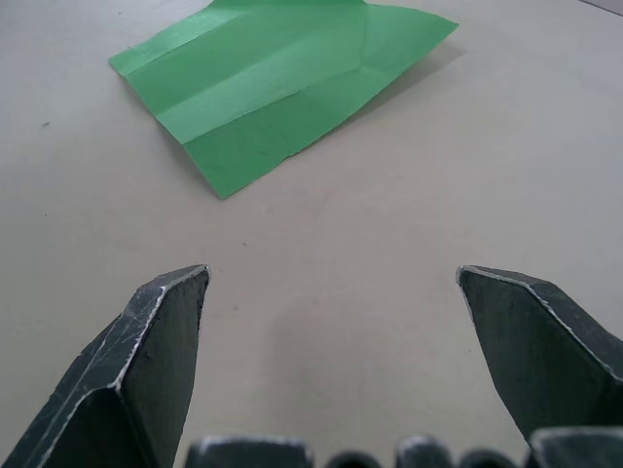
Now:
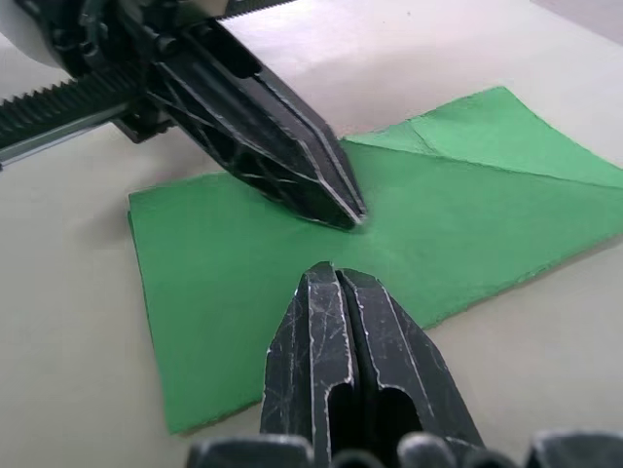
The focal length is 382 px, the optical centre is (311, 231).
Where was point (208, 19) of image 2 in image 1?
out of view
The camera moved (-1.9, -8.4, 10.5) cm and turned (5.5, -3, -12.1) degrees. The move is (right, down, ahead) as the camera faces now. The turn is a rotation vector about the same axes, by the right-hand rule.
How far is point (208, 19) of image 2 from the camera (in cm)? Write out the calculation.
Match in image 1: out of view, so can't triangulate
Depth by eye ≈ 11.0 cm
